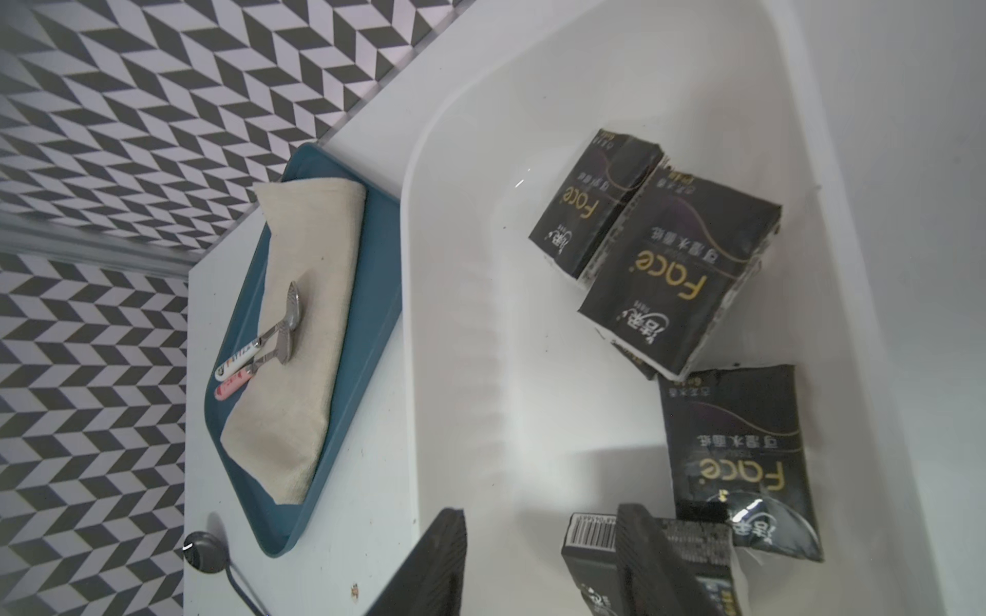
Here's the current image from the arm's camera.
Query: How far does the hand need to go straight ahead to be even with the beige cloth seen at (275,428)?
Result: 17.2 cm in the pointing direction.
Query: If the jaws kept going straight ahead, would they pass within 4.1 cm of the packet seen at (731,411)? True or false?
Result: false
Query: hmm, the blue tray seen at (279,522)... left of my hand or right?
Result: Pretty sure it's left.
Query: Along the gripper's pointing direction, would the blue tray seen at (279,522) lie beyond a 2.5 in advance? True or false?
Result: true
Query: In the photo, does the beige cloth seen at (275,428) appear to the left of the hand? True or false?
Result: true
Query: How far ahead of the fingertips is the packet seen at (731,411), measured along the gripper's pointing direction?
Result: Approx. 4.1 cm.
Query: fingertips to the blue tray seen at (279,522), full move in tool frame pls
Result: In the end effector's frame, the offset from the fingertips to the blue tray seen at (279,522) is 21.8 cm to the left, 21.3 cm down and 14.2 cm forward.
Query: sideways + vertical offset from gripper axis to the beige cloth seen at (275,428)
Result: Move the gripper 21.5 cm to the left and 13.4 cm down.
